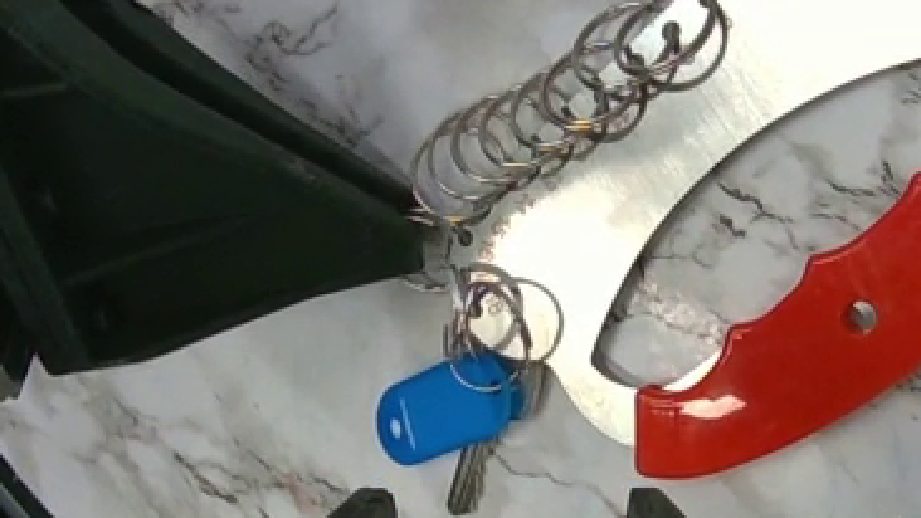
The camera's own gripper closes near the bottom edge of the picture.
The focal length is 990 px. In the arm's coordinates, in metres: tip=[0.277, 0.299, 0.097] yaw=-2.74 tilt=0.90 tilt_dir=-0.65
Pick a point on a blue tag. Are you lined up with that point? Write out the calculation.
Blue tag: at (444, 411)
Spot straight below the gripper: (705, 433)
Offset right in the picture ~ -0.069 m
Offset up in the picture ~ 0.000 m
Picture right, in the arm's axes = (cos(yaw), sin(yaw)) = (cos(-2.74), sin(-2.74)) = (-0.920, -0.391)
Picture up, in the arm's axes = (-sin(yaw), cos(yaw)) = (0.391, -0.920)
Move = offset right * picture right + offset up * picture up = -0.069 * (-0.920, -0.391) + 0.000 * (0.391, -0.920) = (0.063, 0.027) m
Goal = tip + move = (0.277, 0.299) + (0.063, 0.027) = (0.340, 0.326) m
Distance to move = sqrt(0.063**2 + 0.027**2) = 0.069 m
Lined up (within 0.02 m)? 0.069 >= 0.02, so no
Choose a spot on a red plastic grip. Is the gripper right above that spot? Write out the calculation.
Red plastic grip: at (874, 305)
Spot straight below the gripper: (705, 433)
Offset right in the picture ~ 0.035 m
Offset up in the picture ~ 0.028 m
Picture right, in the arm's axes = (cos(yaw), sin(yaw)) = (cos(-2.74), sin(-2.74)) = (-0.920, -0.391)
Picture up, in the arm's axes = (-sin(yaw), cos(yaw)) = (0.391, -0.920)
Move = offset right * picture right + offset up * picture up = 0.035 * (-0.920, -0.391) + 0.028 * (0.391, -0.920) = (-0.021, -0.039) m
Goal = tip + move = (0.277, 0.299) + (-0.021, -0.039) = (0.256, 0.260) m
Distance to move = sqrt((-0.021)**2 + (-0.039)**2) = 0.044 m
Lined up (within 0.02 m)? 0.044 >= 0.02, so no
